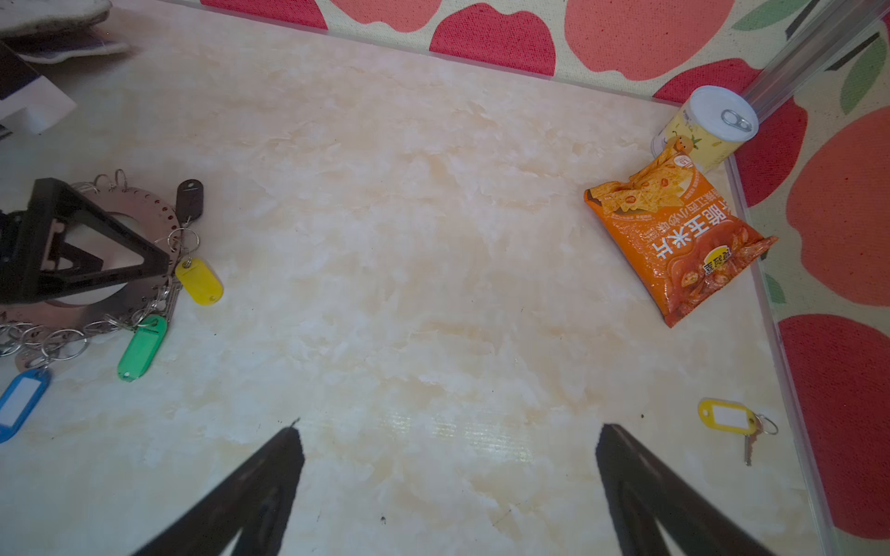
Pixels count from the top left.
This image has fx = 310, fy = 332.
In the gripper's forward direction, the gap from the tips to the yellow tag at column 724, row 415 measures five inches.
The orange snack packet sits twelve inches from the gripper's fingertips.
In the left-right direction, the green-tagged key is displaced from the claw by ten inches left.
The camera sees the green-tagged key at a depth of ten inches.
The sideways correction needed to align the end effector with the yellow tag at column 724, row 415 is ten inches right.
